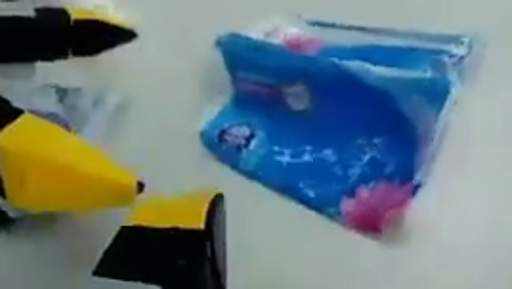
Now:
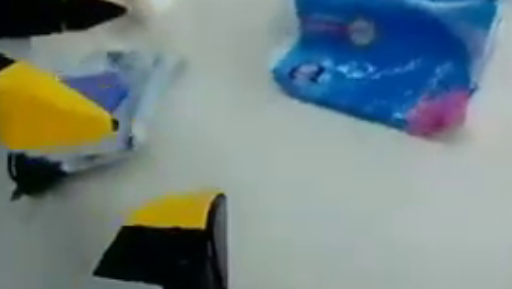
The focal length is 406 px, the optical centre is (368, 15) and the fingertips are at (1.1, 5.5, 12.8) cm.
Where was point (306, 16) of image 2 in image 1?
[235, 74]
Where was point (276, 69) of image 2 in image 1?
[203, 132]
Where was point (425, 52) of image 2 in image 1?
[365, 127]
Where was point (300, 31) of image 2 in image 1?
[232, 89]
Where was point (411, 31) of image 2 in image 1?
[350, 100]
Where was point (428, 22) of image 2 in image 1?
[369, 92]
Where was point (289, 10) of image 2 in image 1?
[219, 65]
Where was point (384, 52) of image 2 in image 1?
[321, 121]
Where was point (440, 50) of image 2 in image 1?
[382, 127]
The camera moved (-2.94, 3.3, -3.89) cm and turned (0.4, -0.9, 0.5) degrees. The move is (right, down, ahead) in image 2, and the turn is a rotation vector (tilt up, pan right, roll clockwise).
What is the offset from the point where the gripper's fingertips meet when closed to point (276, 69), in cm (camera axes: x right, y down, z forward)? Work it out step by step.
Match in image 1: (203, 132)
Lens distortion: too large to triangulate
Depth ≈ 24.8 cm
Right of the camera ≈ -5.8 cm
Down from the camera ≈ 3.4 cm
Offset = (right, down, depth) - fingertips = (-5.8, 3.4, 24.8) - (1.1, 5.5, 12.8) = (-6.9, -2.1, 12.0) cm
Would the fingertips close on that exact spot? no
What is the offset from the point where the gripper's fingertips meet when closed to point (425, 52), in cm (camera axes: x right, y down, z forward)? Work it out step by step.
Match in image 1: (365, 127)
Lens distortion: small
Corrected for the turn = (365, 127) rotated by (-0.4, 0.9, -0.5) degrees = (372, 130)
Disparity in y = 130 - 52 = 78 px
Pixels from centre = 130 - 15 = 115 px
Depth = (focal length · move down - pixels from centre · move ahead) / disparity = (406 · 3.3 - 115 · (-3.89)) / 78 = (1339.8 - (-447.35)) / 78 = 1787.15 / 78 = 22.9 cm
Right of the camera = (x - centre x) · depth / focal length = (425 - 368) · 22.9 / 406 = 3.2 cm
Down from the camera = (y - centre y) · depth / focal length = (52 - 15) · 22.9 / 406 = 2.1 cm
Offset = (right, down, depth) - fingertips = (3.2, 2.1, 22.9) - (1.1, 5.5, 12.8) = (2.1, -3.4, 10.1) cm
Would the fingertips close on that exact spot? no
